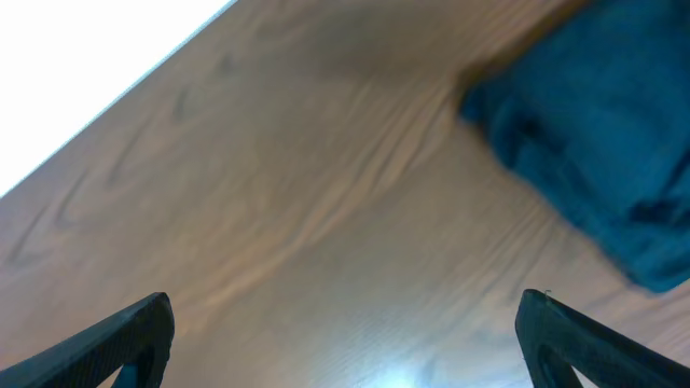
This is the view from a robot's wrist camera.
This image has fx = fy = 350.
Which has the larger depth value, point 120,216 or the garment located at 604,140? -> Point 120,216
